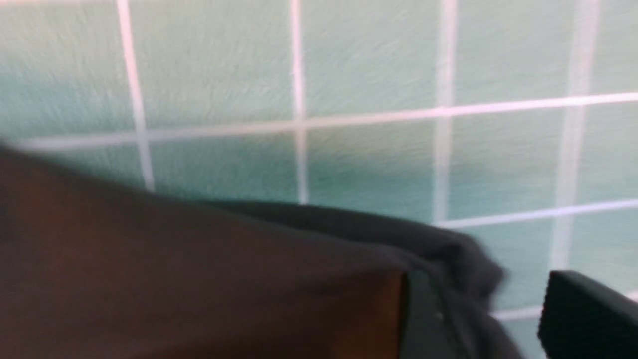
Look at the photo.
I want to know how far the spot at [171, 269] is from the camera. Measure in centimeters.
Answer: 14.4 cm
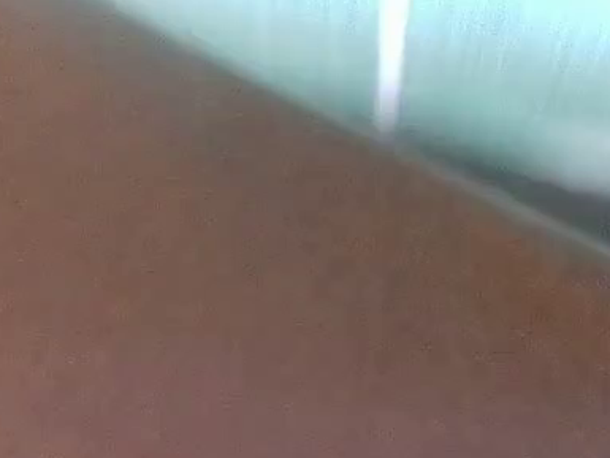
I want to know how far the spot at [531, 125] is from the camera. Measure in centimeters.
Answer: 18.4 cm
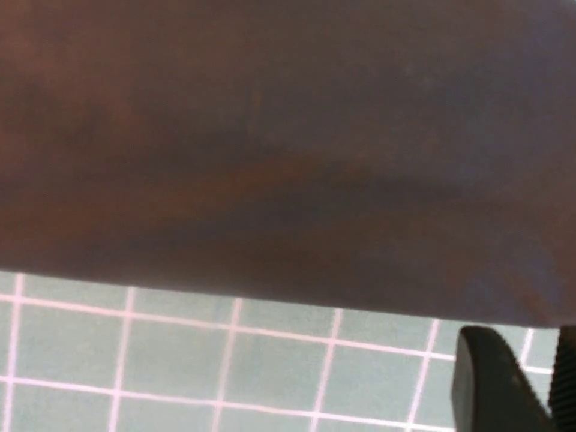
I want to know how far the spot at [496, 124] is from the camera. Measure in centimeters.
Answer: 22.9 cm
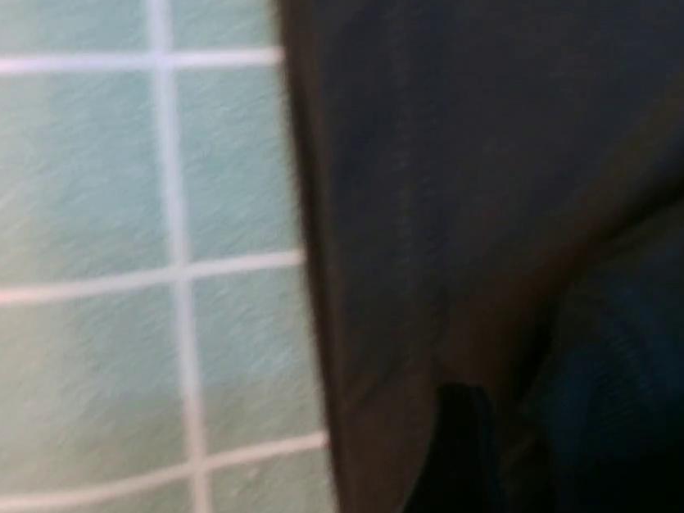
I want to know how far the spot at [5, 104] is from the camera. Measure in centimeters.
Answer: 13.1 cm
